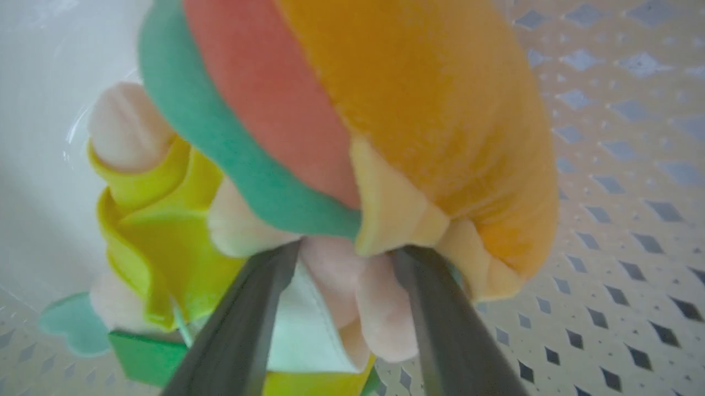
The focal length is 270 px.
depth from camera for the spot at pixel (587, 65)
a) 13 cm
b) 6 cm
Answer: a)
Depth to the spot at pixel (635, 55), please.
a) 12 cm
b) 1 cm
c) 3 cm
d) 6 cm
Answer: a)
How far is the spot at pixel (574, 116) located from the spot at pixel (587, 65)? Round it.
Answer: 3 cm
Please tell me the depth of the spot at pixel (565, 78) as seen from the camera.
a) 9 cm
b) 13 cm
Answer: b)
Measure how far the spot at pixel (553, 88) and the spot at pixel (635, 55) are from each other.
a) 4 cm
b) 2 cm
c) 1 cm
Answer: a)
